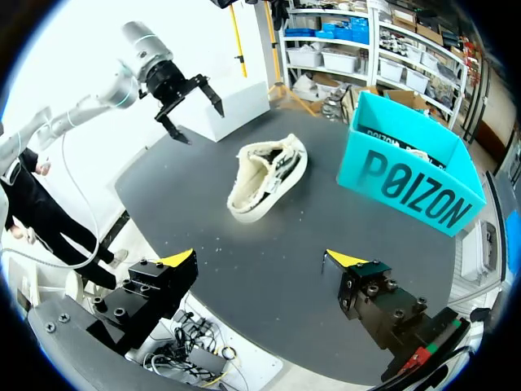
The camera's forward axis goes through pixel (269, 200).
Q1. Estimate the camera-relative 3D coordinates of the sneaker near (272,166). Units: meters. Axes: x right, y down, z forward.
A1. [0.021, -0.052, 0.329]

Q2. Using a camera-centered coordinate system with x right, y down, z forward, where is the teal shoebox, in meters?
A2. [0.235, -0.038, 0.306]

